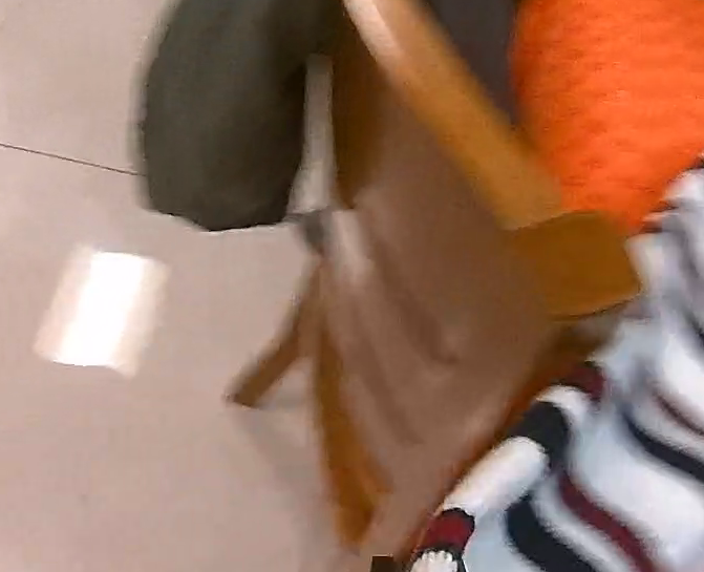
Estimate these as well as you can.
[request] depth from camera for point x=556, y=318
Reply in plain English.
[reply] Looking through the camera, point x=556, y=318 is about 7.3in away.
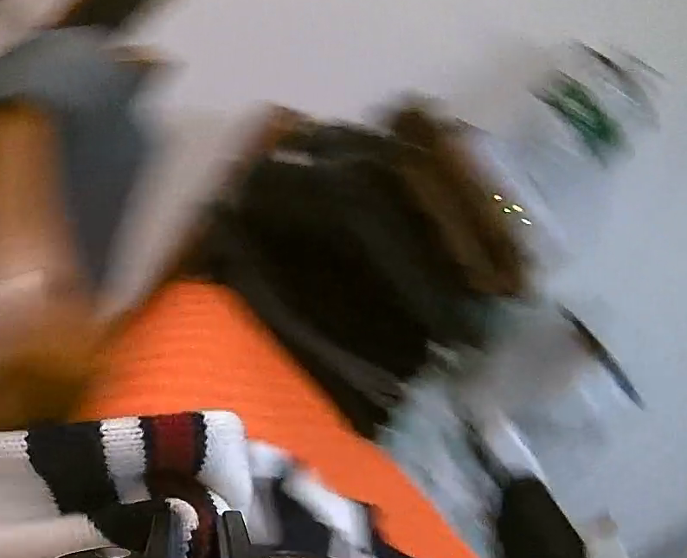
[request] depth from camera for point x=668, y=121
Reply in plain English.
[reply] Looking through the camera, point x=668, y=121 is about 50.3in away.
